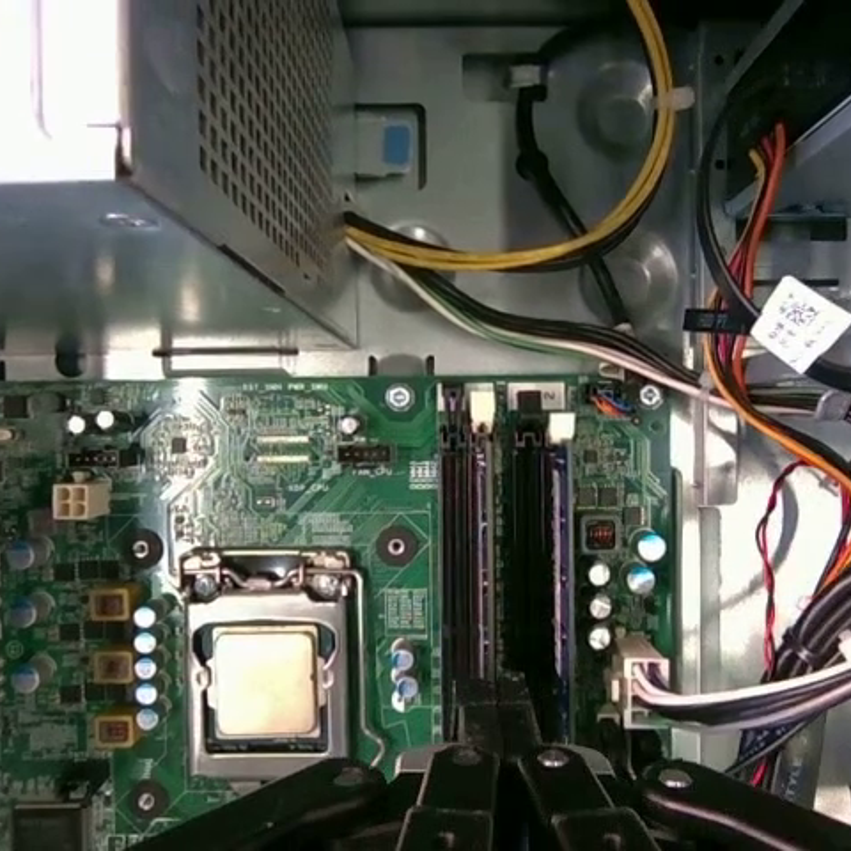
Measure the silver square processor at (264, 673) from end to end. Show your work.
Physical span ~ 3.2 cm
Endpoints: (264, 626), (264, 738)
Apparent span = 738 - 626 = 112 px
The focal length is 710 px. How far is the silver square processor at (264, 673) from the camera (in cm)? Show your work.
Depth = focal length * physical span / apparent span = 710 * 3.2 / 112 = 20.3 cm
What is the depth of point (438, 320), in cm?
21.1
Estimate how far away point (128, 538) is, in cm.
20.4
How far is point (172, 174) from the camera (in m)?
0.073
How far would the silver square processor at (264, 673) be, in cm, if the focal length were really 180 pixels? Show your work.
Depth = focal length * physical span / apparent span = 180 * 3.2 / 112 = 5.1 cm
